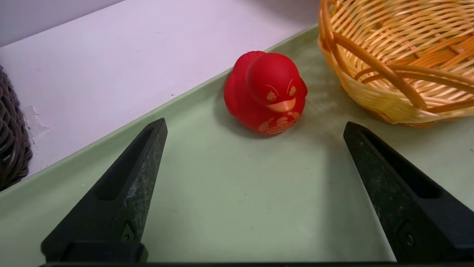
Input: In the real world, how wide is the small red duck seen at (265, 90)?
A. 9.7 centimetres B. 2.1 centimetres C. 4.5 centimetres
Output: C.
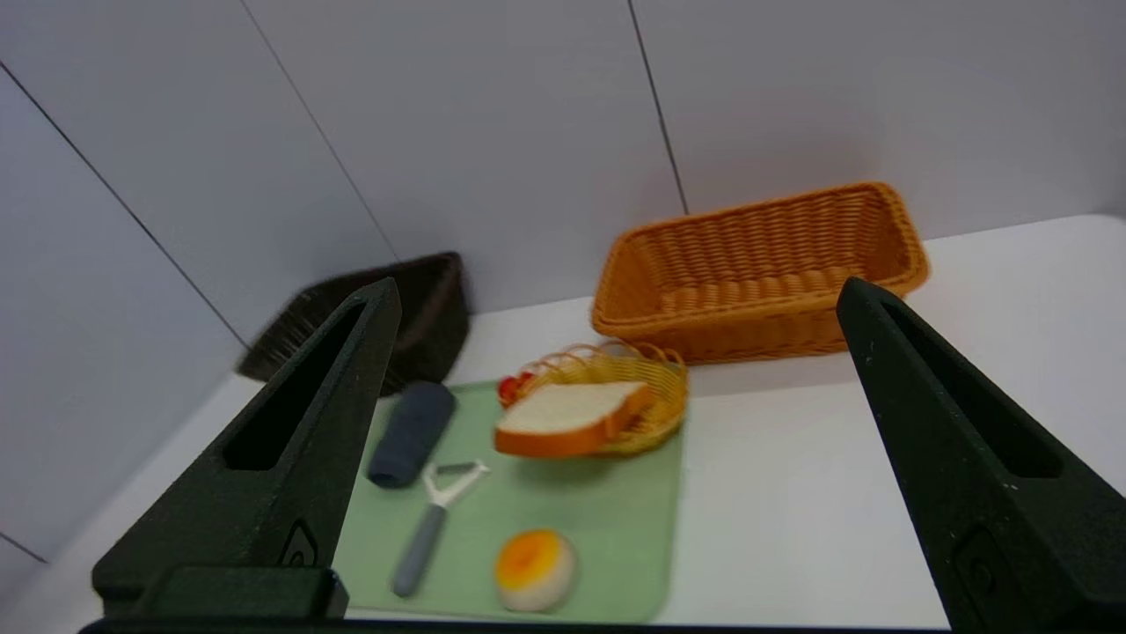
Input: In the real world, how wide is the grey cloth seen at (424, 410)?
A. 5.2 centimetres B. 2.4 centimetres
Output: A.
